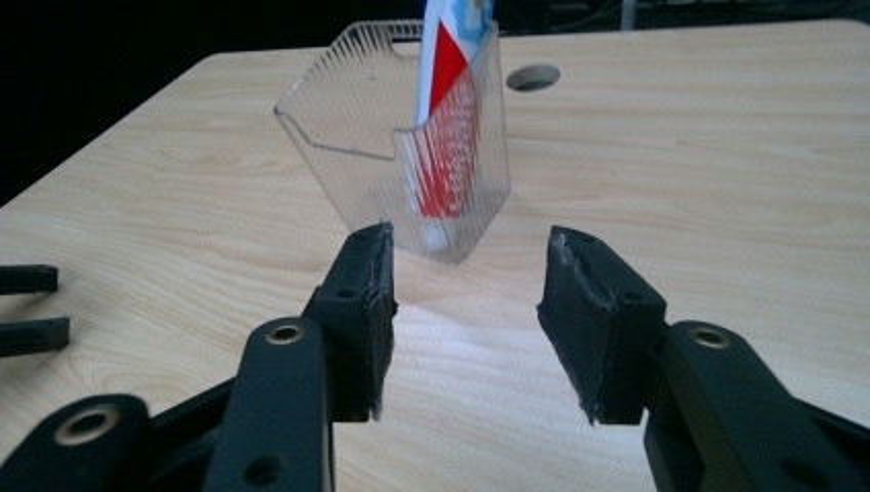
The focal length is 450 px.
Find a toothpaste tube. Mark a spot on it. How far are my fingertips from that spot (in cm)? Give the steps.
Where the fingertips would meet: at (469, 280), depth ~ 11.2 cm
Toothpaste tube: at (436, 179), depth ~ 23.1 cm
Forward = object depth - fingertip depth = 23.1 - 11.2 = 11.9 cm
Right of the fingertips ~ -0.7 cm
Down from the fingertips ~ -4.4 cm
Straight-line distance = sqrt(forward**2 + right**2 + down**2) = sqrt(11.9**2 + (-0.7)**2 + (-4.4)**2) = 12.7 cm
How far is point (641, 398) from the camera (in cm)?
7.9
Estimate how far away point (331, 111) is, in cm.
29.4
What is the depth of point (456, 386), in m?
0.230
